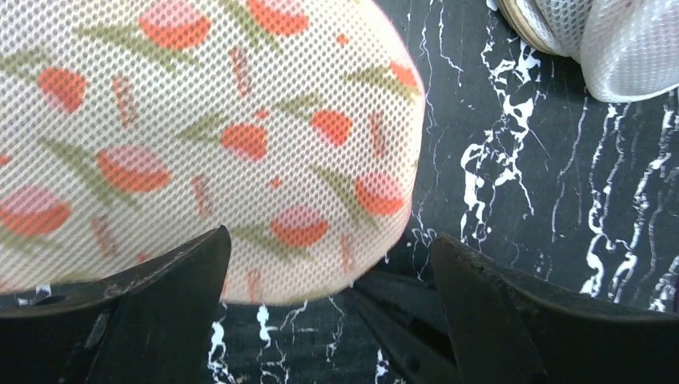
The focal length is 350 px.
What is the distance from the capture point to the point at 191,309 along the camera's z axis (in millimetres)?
110

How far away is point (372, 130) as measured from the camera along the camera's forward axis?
17.4cm

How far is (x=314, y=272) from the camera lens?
7.25 inches

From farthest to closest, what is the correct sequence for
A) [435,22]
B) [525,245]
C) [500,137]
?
[525,245] > [500,137] > [435,22]

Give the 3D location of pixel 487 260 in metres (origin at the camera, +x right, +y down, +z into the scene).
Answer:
(0.048, 0.020, 0.107)

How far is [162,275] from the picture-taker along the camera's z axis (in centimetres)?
9.3

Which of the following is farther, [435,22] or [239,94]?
[435,22]

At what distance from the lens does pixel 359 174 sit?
178 mm

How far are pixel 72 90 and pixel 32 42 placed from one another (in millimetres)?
24

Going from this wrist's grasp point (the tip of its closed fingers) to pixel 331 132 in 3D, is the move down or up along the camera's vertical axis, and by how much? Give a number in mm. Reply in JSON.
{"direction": "up", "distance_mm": 50}

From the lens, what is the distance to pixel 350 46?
165mm

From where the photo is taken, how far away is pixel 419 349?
0.17 meters

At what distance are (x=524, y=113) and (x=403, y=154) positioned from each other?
14.6 cm

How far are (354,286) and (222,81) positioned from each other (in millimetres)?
133

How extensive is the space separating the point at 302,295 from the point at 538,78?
0.23m

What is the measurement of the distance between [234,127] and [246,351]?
0.17 m

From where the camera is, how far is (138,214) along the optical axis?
16.5cm

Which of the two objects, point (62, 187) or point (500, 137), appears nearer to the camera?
point (62, 187)

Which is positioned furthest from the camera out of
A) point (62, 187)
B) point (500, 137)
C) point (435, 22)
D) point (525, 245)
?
point (525, 245)

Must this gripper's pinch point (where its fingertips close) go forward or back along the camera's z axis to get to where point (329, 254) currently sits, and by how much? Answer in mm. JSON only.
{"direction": "forward", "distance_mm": 34}

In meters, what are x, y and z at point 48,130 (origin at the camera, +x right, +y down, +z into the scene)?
(-0.126, -0.029, 0.151)

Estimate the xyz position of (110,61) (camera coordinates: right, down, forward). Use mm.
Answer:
(-97, -59, 149)

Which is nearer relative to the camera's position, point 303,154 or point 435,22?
point 303,154

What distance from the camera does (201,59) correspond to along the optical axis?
0.509 feet

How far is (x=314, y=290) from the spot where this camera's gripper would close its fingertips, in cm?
5.1

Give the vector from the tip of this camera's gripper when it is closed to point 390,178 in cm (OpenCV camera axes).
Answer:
(3.1, -2.7, 2.9)

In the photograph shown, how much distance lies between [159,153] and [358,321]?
7.55 inches
